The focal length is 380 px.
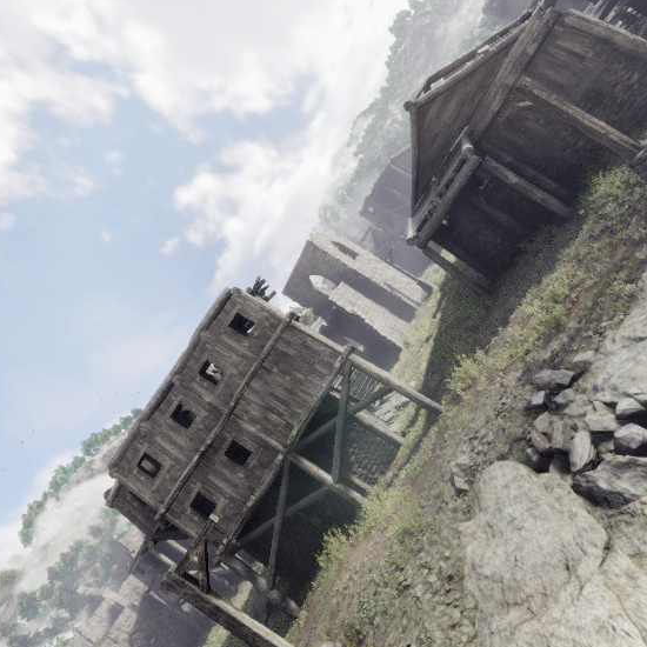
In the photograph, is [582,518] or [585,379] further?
[585,379]

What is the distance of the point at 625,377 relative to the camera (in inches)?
299

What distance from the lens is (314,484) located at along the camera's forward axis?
1731cm

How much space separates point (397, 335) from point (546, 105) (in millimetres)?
21062

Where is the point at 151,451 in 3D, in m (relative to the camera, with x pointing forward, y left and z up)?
(15.61, 7.05, -5.20)

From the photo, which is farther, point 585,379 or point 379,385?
point 379,385

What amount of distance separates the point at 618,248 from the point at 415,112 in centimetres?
1028

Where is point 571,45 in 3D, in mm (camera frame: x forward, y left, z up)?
(13342, -8985, 10108)

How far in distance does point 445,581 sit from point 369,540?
18.2 feet

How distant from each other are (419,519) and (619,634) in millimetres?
6995

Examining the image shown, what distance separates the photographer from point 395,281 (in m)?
35.0

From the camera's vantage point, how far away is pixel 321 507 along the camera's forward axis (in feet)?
56.4

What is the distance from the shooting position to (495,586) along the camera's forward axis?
7.16 metres

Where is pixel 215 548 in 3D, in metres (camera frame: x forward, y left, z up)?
(15.01, 4.22, -8.82)

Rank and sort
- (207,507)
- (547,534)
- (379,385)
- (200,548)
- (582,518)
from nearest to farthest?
(582,518) → (547,534) → (200,548) → (207,507) → (379,385)

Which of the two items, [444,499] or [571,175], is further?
[571,175]

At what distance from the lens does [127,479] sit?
15.5 meters

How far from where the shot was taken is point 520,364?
11.5 meters

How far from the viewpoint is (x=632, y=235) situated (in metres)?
9.67

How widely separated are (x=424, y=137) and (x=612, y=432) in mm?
14383

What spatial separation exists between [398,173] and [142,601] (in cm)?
5383

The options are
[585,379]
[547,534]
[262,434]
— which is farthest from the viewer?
[262,434]

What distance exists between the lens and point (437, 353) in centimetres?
2032
